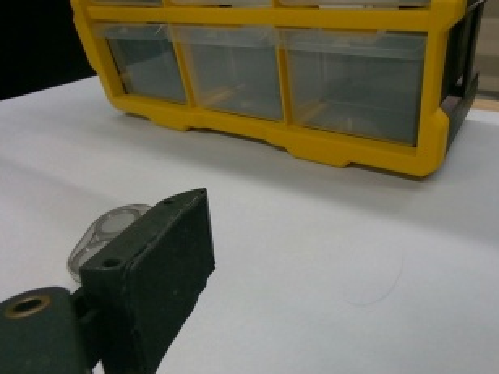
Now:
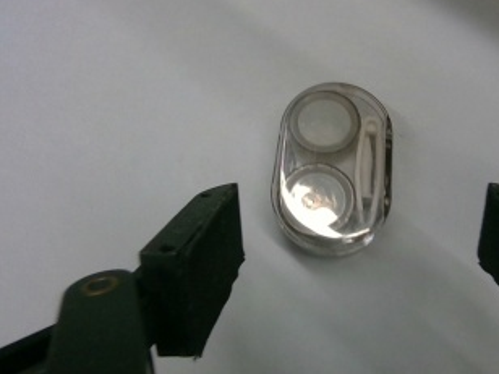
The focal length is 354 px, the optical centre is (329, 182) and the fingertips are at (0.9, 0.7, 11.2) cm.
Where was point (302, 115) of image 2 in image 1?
[104, 223]
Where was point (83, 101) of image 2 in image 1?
out of view
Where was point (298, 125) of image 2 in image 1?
[101, 226]
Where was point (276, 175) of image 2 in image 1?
[78, 248]
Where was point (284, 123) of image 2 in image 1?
[92, 227]
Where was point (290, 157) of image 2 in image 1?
[92, 238]
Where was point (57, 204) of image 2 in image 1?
out of view
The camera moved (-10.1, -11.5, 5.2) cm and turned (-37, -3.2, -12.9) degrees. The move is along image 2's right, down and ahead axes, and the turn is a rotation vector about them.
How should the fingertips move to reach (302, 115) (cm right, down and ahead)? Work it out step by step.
In image 1: (104, 223)
Lens distortion: small
Corrected for the turn = (104, 223) rotated by (37, 3.2, 12.9) degrees = (114, -84)
Disparity in y = -84 − 115 = -199 px
Pixels from centre = -84 − 182 = -266 px
Depth = (focal length × move down − pixels from centre × move ahead) / disparity = (354 × (-11.5) − (-266) × 5.2) / (-199) = (-4071 − (-1383.2)) / (-199) = -2687.8 / (-199) = 13.5 cm
Right of the camera = (x − centre x) × depth / focal length = (302 − 329) × 13.5 / 354 = -1.0 cm
Down from the camera = (y − centre y) × depth / focal length = (115 − 182) × 13.5 / 354 = -2.6 cm
Offset = (right, down, depth) − fingertips = (-1.0, -2.6, 13.5) − (0.9, 0.7, 11.2) = (-1.9, -3.3, 2.3) cm
Between the fingers? no
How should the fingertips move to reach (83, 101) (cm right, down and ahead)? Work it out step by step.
In image 1: out of view, so can't triangulate
Depth ≈ 14.4 cm
Right of the camera ≈ -10.2 cm
Down from the camera ≈ -3.4 cm
Offset = (right, down, depth) − fingertips = (-10.2, -3.4, 14.4) − (0.9, 0.7, 11.2) = (-11.1, -4.1, 3.2) cm
Between the fingers? no
